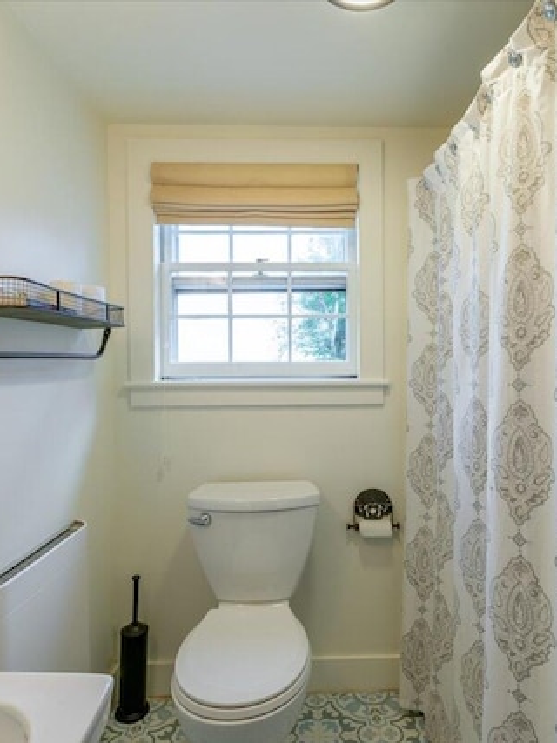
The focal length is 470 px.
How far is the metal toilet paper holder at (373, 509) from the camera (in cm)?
184.1
